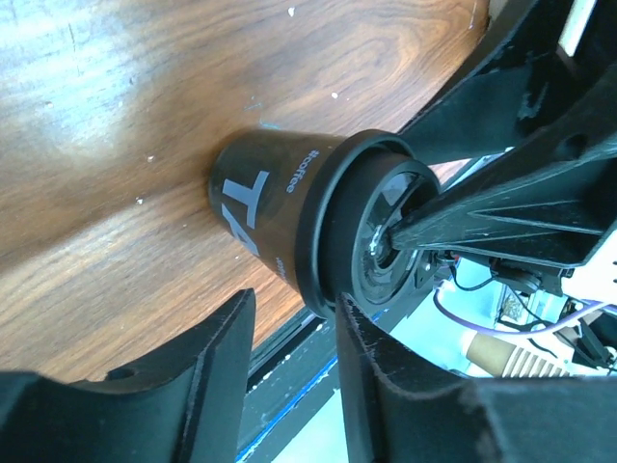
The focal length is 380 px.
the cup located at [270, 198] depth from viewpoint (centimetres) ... 16.5
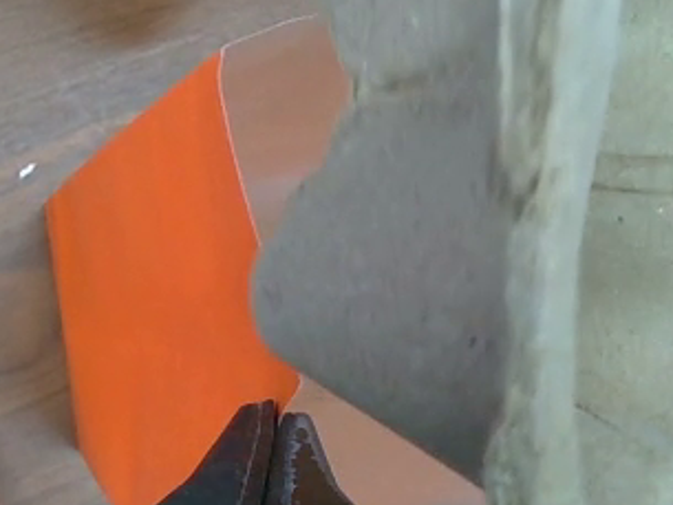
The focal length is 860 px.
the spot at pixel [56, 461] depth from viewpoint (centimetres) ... 37.0
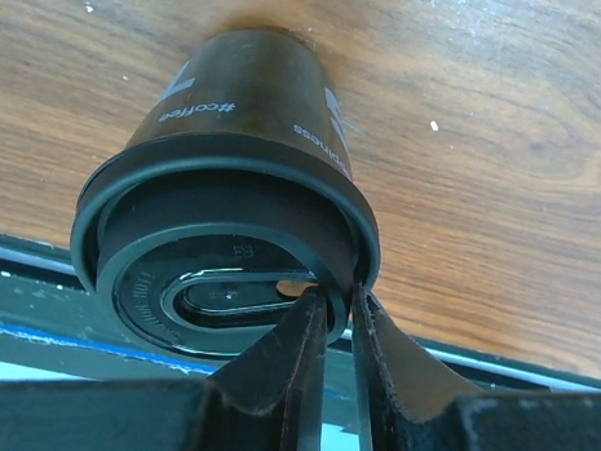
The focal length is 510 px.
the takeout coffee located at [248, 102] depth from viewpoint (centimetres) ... 14.8
